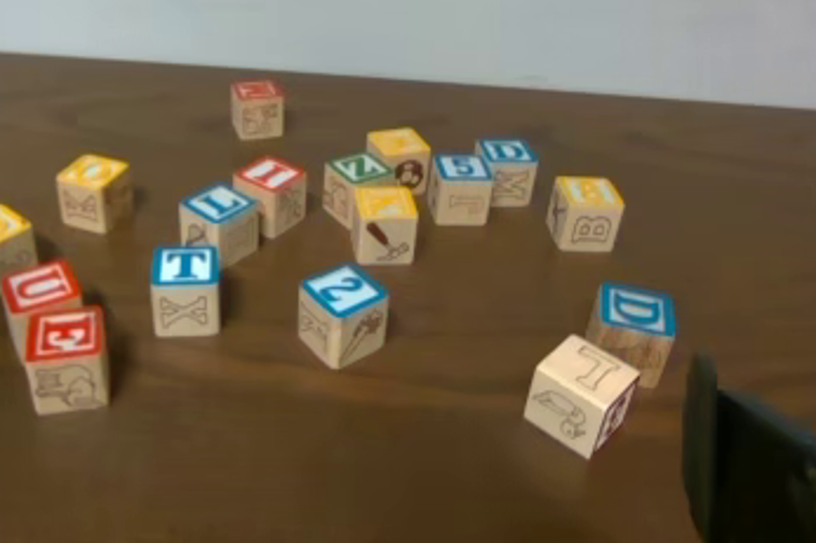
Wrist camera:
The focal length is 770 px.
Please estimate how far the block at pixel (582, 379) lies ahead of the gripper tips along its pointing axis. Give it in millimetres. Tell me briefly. Approx. 170 mm.
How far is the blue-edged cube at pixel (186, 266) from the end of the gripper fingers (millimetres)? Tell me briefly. Looks like 258 mm.
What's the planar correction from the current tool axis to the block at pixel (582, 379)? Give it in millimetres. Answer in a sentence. It's 111 mm to the right and 120 mm down in the gripper's frame.
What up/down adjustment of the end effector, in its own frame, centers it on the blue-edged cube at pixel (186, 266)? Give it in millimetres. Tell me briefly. Shift 104 mm down.
